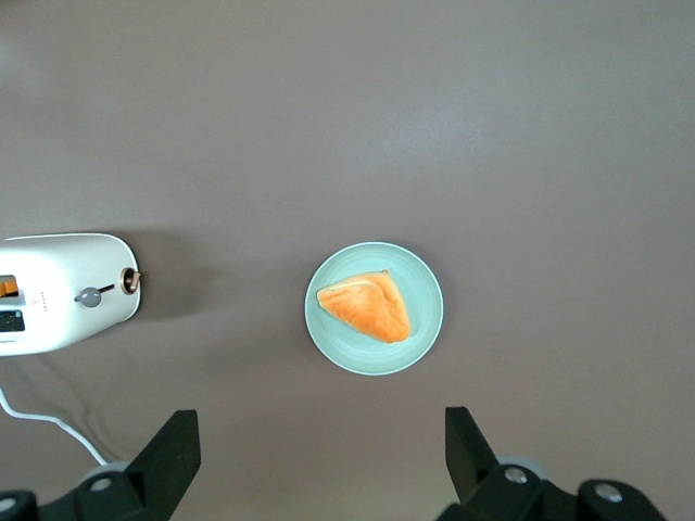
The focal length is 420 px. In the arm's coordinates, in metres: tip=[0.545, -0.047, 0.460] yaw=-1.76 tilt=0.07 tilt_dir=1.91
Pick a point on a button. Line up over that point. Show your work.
Button: at (88, 296)
Where the gripper would land: (365, 247)
Offset right in the image: about -0.321 m
Offset up in the image: about -0.035 m
Image right, in the arm's axes = (cos(yaw), sin(yaw)) = (cos(-1.76), sin(-1.76)) = (-0.188, -0.982)
Image up, in the arm's axes = (-sin(yaw), cos(yaw)) = (0.982, -0.188)
Move = offset right * image right + offset up * image up = -0.321 * (-0.188, -0.982) + (-0.035) * (0.982, -0.188) = (0.026, 0.322) m
Goal = tip + move = (0.545, -0.047) + (0.026, 0.322) = (0.571, 0.275) m
Length of the move = sqrt(0.026^2 + 0.322^2) = 0.323 m
Lined up before moving (within 0.02 m)? 0.323 >= 0.02, so no
